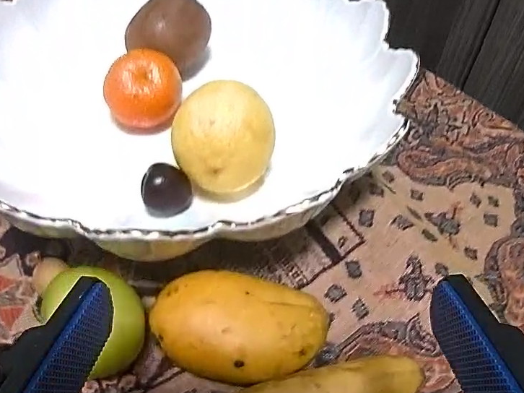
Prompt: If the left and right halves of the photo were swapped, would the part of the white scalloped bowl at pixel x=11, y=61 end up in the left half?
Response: no

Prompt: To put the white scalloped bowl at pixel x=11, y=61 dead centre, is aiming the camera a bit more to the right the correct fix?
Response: no

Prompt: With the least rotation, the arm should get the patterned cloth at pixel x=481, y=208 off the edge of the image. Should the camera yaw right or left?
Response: left

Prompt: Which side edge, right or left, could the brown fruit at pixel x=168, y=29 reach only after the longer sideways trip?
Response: right

